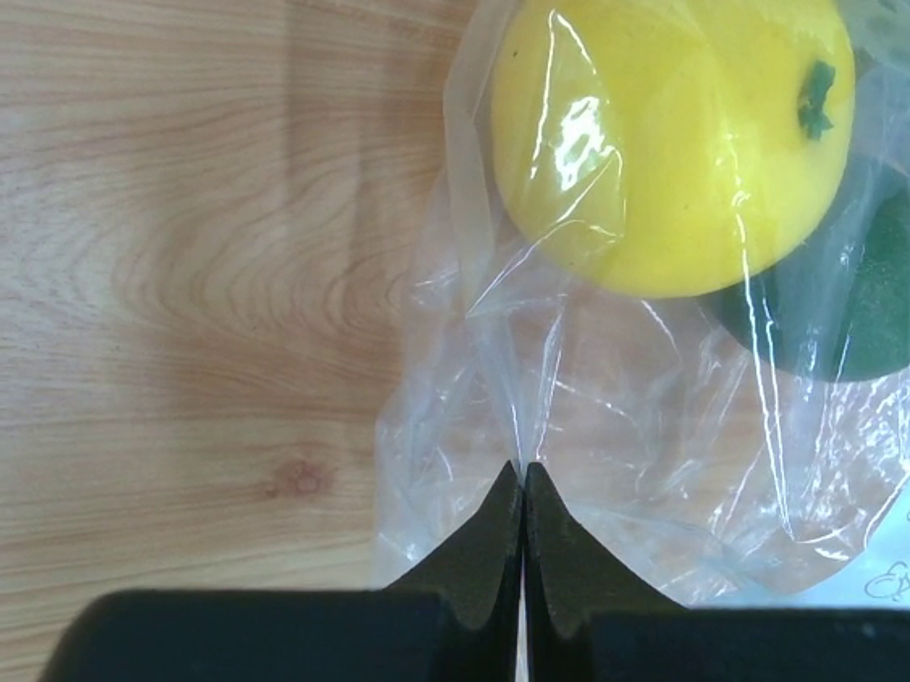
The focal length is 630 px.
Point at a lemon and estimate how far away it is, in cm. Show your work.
Position in the image: (673, 133)
Opposite edges: (493, 148), (847, 148)
Size in the image = 847 − 493 = 354 px
True size ≈ 8.3 cm
Depth = focal length × true size ÷ size in the image = 630 × 8.3 ÷ 354 = 14.8 cm
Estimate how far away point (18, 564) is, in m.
0.140
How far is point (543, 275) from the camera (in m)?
0.175
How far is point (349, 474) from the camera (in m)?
0.173
